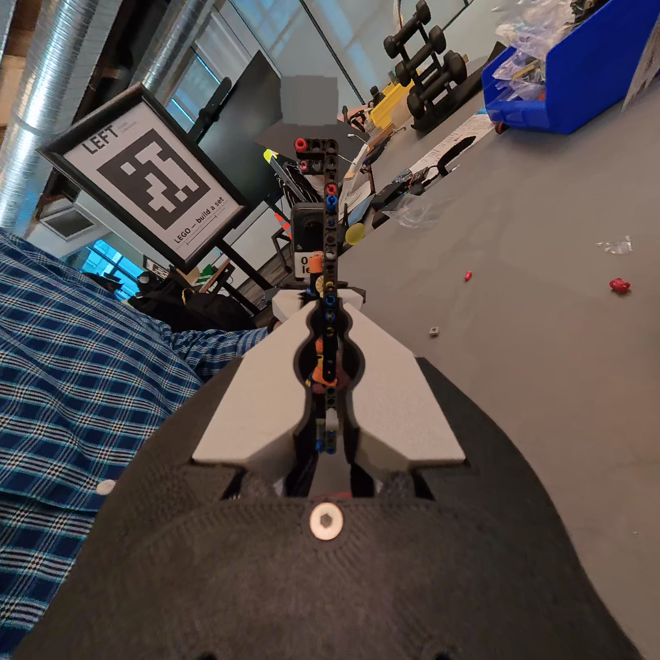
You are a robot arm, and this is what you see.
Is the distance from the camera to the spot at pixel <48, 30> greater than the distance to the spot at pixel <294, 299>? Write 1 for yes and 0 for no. 1
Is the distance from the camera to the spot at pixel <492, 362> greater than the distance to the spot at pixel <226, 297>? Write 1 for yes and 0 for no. 0
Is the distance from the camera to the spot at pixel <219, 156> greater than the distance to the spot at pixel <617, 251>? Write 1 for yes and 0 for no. 1
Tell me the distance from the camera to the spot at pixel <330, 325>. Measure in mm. Around 132mm
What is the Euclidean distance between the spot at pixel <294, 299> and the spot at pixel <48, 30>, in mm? Around 3908mm
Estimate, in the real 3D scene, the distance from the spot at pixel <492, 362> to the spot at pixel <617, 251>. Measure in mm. Around 127mm
